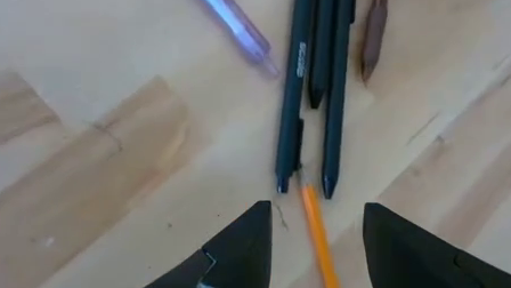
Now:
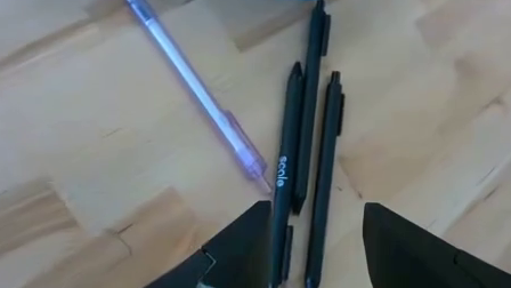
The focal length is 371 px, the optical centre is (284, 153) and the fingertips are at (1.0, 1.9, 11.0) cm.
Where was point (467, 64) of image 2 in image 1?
out of view
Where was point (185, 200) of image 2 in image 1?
[175, 91]
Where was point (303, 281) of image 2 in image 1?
[320, 175]
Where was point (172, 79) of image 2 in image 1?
out of view
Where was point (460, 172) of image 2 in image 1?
[476, 55]
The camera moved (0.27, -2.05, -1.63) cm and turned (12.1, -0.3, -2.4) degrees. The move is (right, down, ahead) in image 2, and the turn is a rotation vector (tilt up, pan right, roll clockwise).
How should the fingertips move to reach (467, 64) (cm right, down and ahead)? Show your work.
Match in image 1: out of view, so can't triangulate
Estimated depth ≈ 29.6 cm
Right of the camera = (x - centre x) * depth / focal length = (467 - 284) * 29.6 / 371 = 14.6 cm
Down from the camera = (y - centre y) * depth / focal length = (64 - 153) * 29.6 / 371 = -7.1 cm
Offset = (right, down, depth) - fingertips = (14.6, -7.1, 29.6) - (1.0, 1.9, 11.0) = (13.6, -9.0, 18.6) cm
Between the fingers? no
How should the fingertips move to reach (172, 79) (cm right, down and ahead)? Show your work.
Match in image 1: out of view, so can't triangulate
Estimated depth ≈ 21.5 cm
Right of the camera = (x - centre x) * depth / focal length = (172 - 284) * 21.5 / 371 = -6.5 cm
Down from the camera = (y - centre y) * depth / focal length = (79 - 153) * 21.5 / 371 = -4.3 cm
Offset = (right, down, depth) - fingertips = (-6.5, -4.3, 21.5) - (1.0, 1.9, 11.0) = (-7.5, -6.2, 10.5) cm
Between the fingers? no
